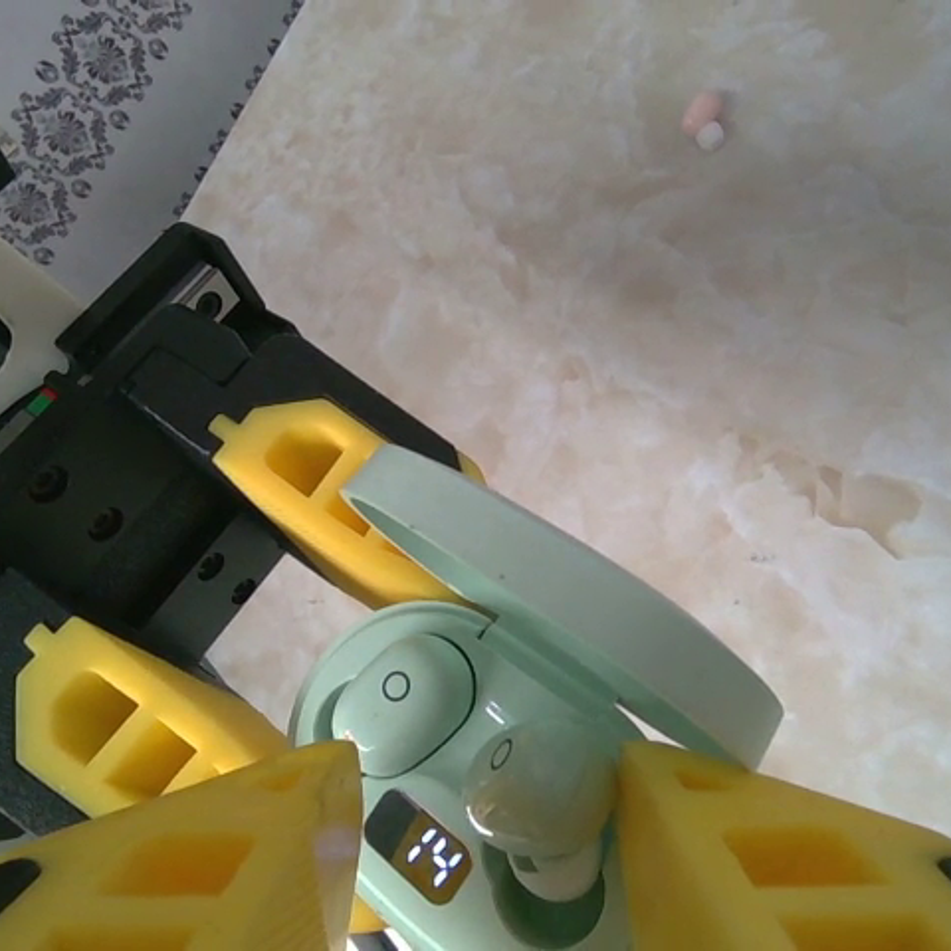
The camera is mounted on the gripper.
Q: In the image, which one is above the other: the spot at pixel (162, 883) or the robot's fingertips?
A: the robot's fingertips
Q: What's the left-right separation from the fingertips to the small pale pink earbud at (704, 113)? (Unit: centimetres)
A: right by 10.4 cm
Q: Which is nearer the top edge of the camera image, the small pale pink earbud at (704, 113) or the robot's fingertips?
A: the small pale pink earbud at (704, 113)
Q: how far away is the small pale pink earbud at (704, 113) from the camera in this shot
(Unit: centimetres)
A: about 36.6 cm
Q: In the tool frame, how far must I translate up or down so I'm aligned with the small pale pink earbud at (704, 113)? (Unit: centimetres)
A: up by 7.1 cm
